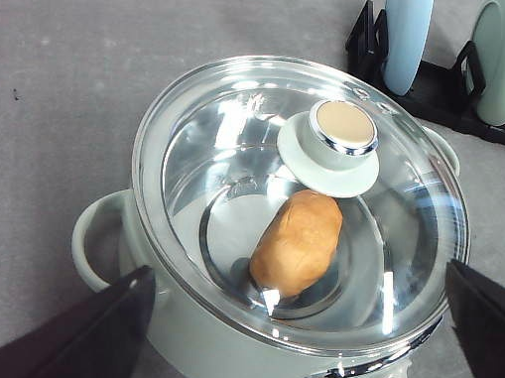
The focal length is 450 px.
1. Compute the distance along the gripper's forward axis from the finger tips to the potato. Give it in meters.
Looks like 0.17 m.
